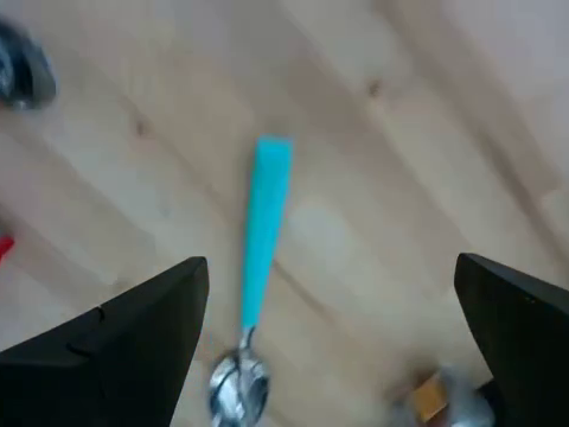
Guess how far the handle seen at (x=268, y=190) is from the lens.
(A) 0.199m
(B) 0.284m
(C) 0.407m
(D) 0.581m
(A)
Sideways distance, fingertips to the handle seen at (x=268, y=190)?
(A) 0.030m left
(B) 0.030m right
(A)
